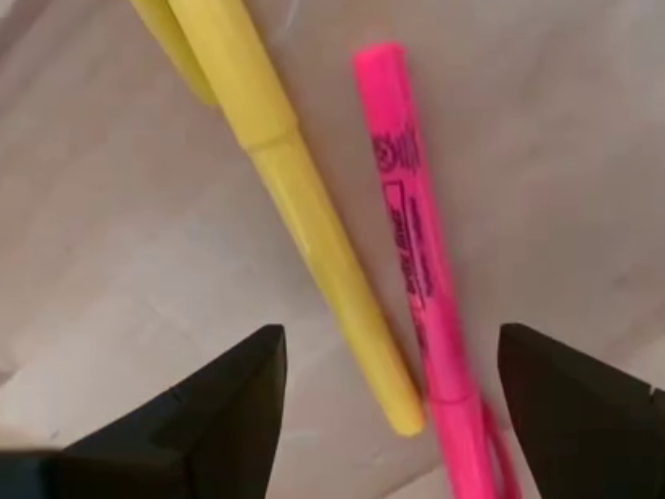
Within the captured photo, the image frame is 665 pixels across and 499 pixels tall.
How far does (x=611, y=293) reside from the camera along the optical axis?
111 mm

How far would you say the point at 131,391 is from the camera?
0.13m

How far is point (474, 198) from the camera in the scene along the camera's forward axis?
10.4 centimetres

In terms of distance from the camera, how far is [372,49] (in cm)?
9.3

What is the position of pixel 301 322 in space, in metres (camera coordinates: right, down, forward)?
(-0.007, 0.017, 0.119)

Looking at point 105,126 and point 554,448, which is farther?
point 105,126

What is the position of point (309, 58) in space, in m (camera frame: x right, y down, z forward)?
(-0.004, -0.035, 0.095)

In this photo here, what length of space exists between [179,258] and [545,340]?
7.6 centimetres

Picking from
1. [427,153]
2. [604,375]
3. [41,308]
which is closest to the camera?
[604,375]

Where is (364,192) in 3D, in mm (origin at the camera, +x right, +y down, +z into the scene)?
(7, -11, 105)

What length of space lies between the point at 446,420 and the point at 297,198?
2.45 inches

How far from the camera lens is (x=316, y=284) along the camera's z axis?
0.376 feet

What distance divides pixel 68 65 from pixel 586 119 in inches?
3.84

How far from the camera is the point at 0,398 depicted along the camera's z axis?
13.4cm

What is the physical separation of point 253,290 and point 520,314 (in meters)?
0.06

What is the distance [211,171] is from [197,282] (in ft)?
0.09

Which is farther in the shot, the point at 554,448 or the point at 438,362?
the point at 438,362

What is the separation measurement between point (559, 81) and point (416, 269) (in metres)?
0.04

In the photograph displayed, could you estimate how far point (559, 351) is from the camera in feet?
0.29

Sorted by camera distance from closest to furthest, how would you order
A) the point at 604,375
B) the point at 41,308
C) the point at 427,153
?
the point at 604,375 < the point at 427,153 < the point at 41,308

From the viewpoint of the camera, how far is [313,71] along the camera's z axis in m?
0.10

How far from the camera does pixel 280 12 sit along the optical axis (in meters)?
0.09
